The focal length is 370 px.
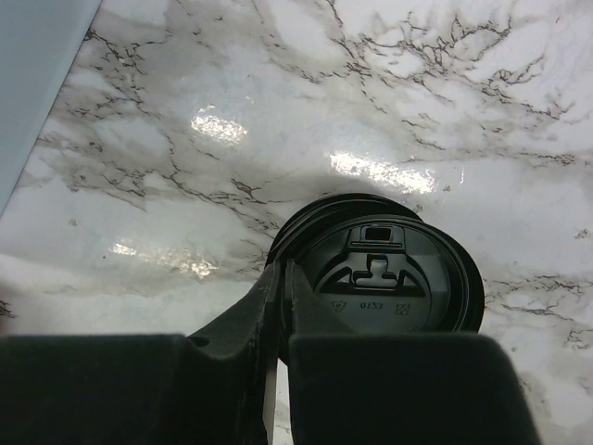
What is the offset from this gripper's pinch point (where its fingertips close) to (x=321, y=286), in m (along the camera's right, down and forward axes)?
(0.017, 0.010, 0.025)

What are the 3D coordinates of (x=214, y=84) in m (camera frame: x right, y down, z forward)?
(-0.047, -0.078, 0.202)

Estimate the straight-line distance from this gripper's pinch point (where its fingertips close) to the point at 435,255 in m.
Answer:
0.079

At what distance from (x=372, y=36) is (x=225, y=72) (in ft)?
0.269

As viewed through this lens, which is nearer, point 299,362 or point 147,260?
point 299,362

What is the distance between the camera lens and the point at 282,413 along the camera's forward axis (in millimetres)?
60

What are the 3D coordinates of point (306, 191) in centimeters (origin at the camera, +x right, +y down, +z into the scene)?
(0.4, -2.0, 21.6)

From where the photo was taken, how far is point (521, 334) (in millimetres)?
237

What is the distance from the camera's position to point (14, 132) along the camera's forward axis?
21.0 centimetres

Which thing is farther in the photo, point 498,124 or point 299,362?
point 498,124

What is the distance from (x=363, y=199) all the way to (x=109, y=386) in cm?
16.7

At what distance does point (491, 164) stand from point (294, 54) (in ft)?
0.424

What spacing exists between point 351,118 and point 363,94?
0.57 inches

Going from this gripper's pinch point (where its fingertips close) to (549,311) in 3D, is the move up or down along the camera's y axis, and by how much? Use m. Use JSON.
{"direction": "down", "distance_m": 0.037}

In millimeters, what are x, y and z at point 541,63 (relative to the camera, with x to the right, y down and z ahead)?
(133, -88, 197)

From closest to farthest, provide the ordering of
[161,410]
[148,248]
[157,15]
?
[161,410], [157,15], [148,248]

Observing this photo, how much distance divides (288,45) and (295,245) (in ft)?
0.357

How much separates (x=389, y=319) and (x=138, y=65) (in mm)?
191

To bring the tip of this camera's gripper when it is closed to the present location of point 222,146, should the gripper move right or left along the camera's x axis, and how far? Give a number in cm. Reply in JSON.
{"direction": "left", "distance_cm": 3.8}

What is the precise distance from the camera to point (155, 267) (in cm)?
23.0

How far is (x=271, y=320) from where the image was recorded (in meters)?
0.088

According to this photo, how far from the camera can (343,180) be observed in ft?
0.703

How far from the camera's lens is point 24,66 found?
20.2 centimetres

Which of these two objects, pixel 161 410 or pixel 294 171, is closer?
pixel 161 410

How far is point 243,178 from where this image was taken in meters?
0.215

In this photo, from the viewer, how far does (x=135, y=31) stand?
7.73 inches

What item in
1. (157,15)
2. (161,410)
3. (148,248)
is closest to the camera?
(161,410)
